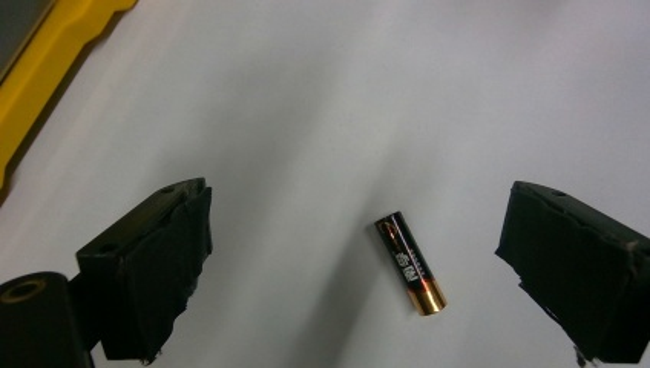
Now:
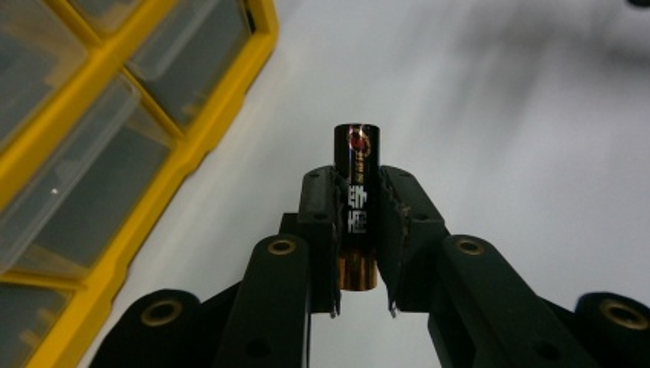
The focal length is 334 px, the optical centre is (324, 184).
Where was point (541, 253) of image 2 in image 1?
[580, 165]
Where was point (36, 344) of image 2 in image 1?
out of view
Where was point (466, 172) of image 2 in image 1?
[490, 52]
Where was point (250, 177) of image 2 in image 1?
[185, 50]
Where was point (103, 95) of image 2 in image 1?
out of view
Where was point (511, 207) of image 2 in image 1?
[546, 103]
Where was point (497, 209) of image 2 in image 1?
[528, 104]
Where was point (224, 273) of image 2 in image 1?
[148, 182]
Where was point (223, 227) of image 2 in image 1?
[146, 120]
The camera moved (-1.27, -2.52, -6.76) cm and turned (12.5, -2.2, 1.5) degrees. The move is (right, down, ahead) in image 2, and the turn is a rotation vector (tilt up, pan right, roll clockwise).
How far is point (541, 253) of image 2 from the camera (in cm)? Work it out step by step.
Same point in image 1: (580, 165)
Lens distortion: small
Without the rotation = (580, 165) rotated by (-12.5, 2.2, -1.5) degrees = (604, 232)
Shift in x = 604 - 541 = 63 px
Pixels from centre = 604 - 324 = 280 px
Depth = (focal length * move right - pixels from centre * move ahead) / shift = (334 * (-1.27) - 280 * (-6.76)) / 63 = (-424.18 - (-1892.8)) / 63 = 1468.62 / 63 = 23.3 cm
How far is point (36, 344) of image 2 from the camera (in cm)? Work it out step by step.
Same point in image 1: out of view, so can't triangulate
Depth by eye ≈ 20.3 cm
